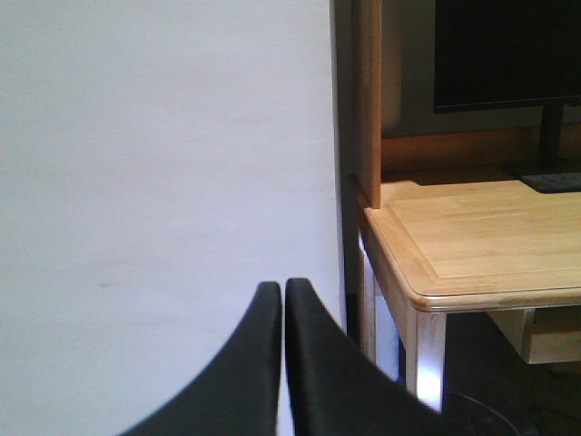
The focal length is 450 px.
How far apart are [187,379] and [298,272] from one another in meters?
0.34

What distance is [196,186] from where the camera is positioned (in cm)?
81.4

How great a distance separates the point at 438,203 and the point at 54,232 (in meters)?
0.71

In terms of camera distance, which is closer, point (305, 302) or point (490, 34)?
point (305, 302)

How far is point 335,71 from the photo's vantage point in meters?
0.77

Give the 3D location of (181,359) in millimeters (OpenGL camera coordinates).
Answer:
(-210, -334, -943)

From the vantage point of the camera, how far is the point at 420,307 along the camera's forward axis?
21.31 inches

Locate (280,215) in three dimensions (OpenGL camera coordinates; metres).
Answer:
(-0.003, -0.031, -0.831)

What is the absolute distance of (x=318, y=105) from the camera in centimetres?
76.3

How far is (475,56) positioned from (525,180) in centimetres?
26.9

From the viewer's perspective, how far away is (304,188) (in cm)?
81.3

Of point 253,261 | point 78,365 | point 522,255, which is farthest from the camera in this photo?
point 78,365

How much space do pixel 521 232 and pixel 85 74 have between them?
73.3 centimetres

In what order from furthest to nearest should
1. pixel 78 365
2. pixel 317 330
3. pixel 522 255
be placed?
pixel 78 365 → pixel 522 255 → pixel 317 330

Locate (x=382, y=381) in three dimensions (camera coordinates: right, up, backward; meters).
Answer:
(0.016, -0.030, -0.073)

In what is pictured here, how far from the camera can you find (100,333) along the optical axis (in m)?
0.92

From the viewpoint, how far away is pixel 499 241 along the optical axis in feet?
2.14

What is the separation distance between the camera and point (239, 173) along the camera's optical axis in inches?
31.72

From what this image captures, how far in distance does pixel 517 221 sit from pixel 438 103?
0.819 feet

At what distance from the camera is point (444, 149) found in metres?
1.01

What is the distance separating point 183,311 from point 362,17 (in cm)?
65.4

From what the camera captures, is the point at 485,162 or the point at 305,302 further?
the point at 485,162
